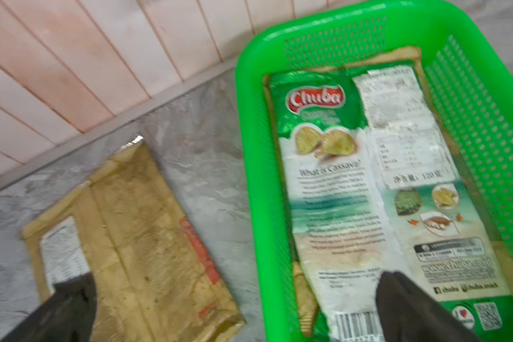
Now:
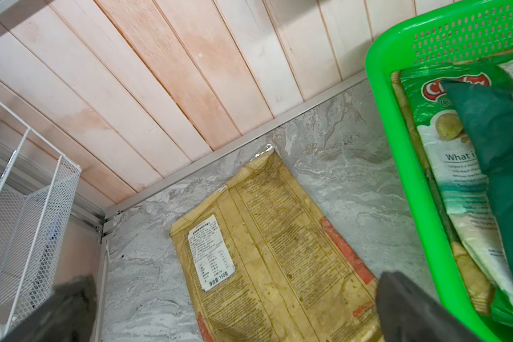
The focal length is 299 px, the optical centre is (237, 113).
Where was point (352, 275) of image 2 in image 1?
[202, 276]
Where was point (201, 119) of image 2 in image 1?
[60, 102]
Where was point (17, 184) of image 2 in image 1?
out of view
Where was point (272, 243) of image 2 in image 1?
[132, 245]
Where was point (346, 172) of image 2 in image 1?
[211, 167]
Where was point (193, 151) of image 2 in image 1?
[56, 135]
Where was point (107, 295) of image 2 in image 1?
out of view
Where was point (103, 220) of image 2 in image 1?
out of view
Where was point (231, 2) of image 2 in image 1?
out of view
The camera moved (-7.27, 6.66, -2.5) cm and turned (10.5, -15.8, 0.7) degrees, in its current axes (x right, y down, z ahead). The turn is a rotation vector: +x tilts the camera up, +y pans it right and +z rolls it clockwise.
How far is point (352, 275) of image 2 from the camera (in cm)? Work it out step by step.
Match in image 1: (202, 276)
Lens distortion: small, but non-square pixels can throw off triangulation
Depth ≈ 32.3 cm
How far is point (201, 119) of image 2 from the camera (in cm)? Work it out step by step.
Match in image 1: (60, 102)
Lens distortion: small
With the camera's turn undone = (60, 102) rotated by (-10.5, 15.8, -0.7) degrees = (157, 157)
Shift in x = 157 - 201 = -44 px
Pixels from centre = 157 - 237 = -80 px
Depth = (focal length × move right - pixels from centre × move ahead) / shift = (299 × (-7.27) - (-80) × (-2.5)) / (-44) = (-2173.73 - 200) / (-44) = -2373.73 / (-44) = 53.9 cm
